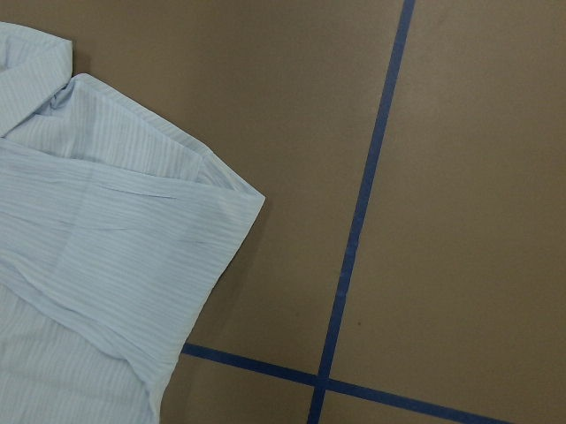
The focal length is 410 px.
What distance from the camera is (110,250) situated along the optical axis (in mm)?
369

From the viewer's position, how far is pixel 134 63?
0.39 metres

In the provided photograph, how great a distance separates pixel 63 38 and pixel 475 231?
426 millimetres

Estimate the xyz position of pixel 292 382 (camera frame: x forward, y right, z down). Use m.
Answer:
(0.356, 0.007, 0.149)

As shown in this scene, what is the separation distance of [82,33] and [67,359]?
0.30m

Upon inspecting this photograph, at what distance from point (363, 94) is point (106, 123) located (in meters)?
0.24

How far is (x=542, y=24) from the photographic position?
0.38 meters

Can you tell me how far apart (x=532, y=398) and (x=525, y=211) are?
0.529ft

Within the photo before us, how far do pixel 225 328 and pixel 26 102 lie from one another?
281mm

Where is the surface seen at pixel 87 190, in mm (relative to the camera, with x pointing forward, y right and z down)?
(375, -181, -19)

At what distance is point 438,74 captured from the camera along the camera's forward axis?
1.238 feet

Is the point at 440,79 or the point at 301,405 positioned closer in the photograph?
the point at 301,405

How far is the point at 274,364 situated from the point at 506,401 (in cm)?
20.1

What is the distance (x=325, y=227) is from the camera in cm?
36.8

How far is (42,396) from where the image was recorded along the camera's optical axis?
35.8 cm

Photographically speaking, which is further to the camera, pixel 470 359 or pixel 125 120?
pixel 125 120

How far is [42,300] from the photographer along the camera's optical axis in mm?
366

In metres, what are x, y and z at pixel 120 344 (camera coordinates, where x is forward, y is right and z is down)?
(0.358, -0.143, 0.117)

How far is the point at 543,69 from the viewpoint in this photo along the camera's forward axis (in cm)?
37.4

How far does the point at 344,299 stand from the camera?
14.21 inches
